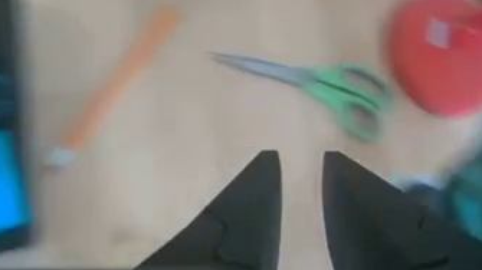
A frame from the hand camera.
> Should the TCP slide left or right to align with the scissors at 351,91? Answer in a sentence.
It's right for the scissors at 351,91.
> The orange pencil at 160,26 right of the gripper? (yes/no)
No.
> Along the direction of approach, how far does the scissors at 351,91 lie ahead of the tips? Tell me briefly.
Around 35.6 cm to go.
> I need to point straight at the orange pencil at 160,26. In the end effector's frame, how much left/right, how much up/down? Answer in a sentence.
The gripper should go 10.9 cm left and 3.6 cm down.
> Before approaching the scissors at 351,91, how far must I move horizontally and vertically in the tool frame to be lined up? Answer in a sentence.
To center the scissors at 351,91 on the tool axis, the gripper moves 7.7 cm right and 10.9 cm down.
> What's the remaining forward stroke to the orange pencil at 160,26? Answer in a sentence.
It's 33.1 cm.
